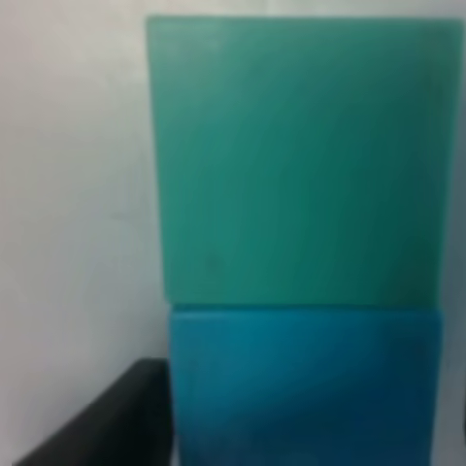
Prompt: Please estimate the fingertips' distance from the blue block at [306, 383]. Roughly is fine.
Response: My estimate: 1 inch.

